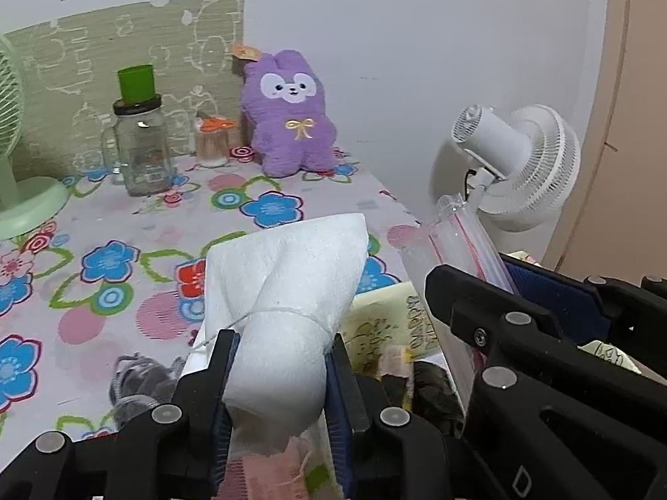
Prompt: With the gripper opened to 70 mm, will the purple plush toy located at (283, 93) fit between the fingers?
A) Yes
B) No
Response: B) No

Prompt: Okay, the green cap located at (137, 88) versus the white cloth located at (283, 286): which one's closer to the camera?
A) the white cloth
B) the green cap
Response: A) the white cloth

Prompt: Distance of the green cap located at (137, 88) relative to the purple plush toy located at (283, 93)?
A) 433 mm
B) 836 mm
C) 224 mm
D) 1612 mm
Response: C) 224 mm

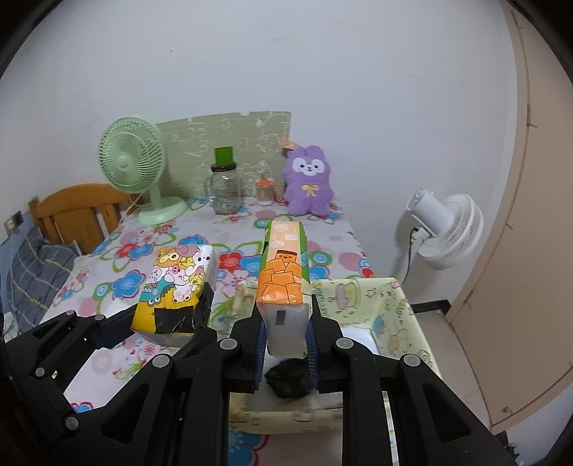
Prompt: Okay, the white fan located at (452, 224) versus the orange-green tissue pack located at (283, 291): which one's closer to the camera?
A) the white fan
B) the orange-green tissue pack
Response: B) the orange-green tissue pack

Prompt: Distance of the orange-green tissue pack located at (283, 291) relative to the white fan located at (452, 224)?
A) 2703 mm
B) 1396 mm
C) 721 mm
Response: C) 721 mm

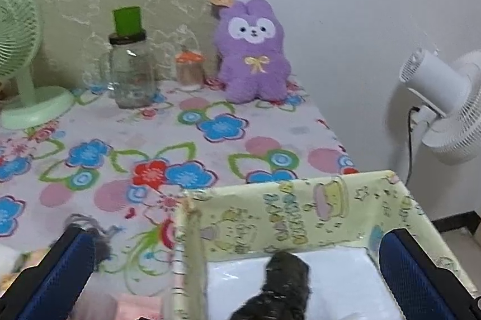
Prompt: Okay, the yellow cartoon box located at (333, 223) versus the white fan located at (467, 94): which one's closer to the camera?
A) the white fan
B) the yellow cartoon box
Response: B) the yellow cartoon box

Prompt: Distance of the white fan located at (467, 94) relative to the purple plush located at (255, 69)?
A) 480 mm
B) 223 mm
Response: A) 480 mm

